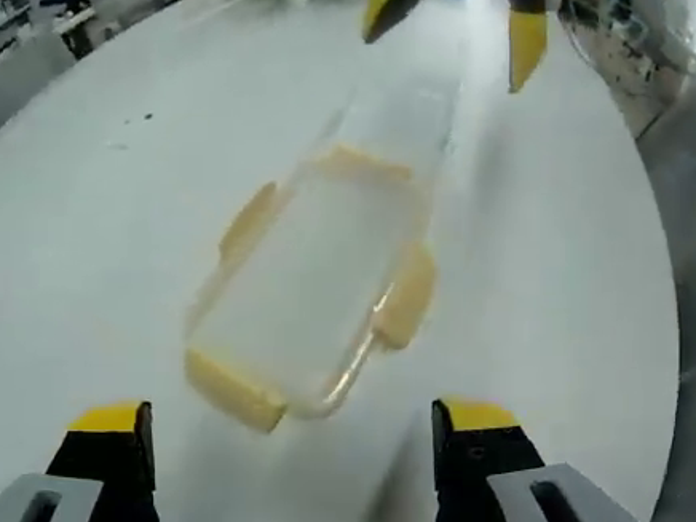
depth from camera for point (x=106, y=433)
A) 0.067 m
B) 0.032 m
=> A
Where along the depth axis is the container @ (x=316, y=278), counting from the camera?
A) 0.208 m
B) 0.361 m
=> A
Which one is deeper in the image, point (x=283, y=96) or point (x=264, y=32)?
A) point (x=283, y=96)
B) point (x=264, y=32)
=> B
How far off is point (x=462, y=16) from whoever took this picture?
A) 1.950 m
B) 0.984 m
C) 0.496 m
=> C
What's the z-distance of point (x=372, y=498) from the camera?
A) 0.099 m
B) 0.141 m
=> B
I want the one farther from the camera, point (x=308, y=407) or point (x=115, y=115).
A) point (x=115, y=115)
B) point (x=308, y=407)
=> A
